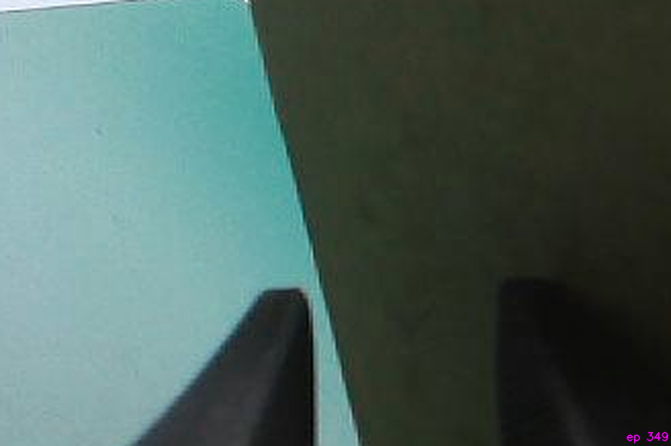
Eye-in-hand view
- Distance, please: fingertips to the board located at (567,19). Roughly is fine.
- Estimated at 0.05 metres.
